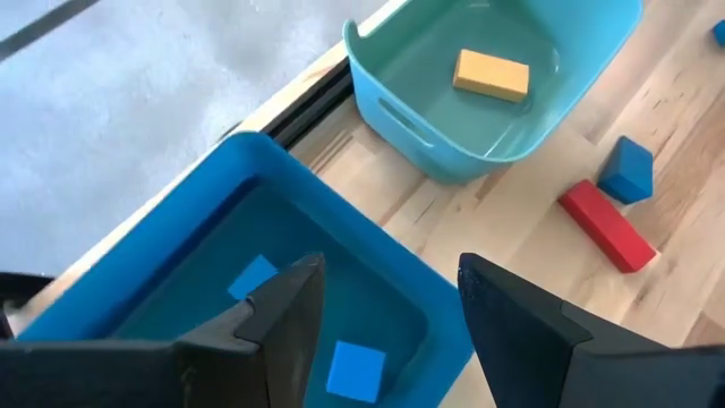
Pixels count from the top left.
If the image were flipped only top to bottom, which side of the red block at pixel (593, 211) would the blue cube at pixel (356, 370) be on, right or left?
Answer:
left
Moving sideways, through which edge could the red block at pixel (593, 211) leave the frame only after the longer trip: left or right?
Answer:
left
